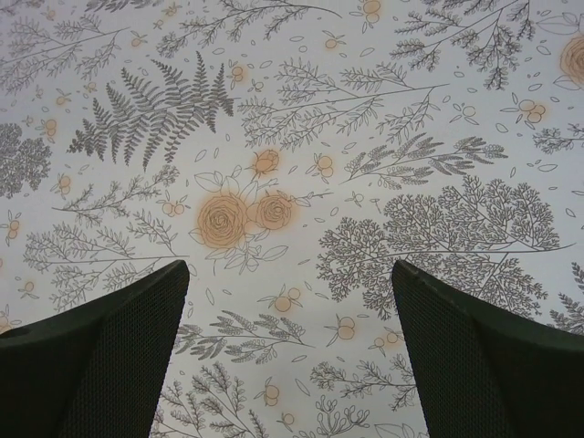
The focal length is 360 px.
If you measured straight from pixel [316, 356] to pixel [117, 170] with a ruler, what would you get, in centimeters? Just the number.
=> 22.0
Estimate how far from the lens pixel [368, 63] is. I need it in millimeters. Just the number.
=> 270
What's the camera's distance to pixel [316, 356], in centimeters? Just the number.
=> 24.3
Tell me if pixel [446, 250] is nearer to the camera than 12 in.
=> Yes
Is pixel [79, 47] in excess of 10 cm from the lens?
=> Yes
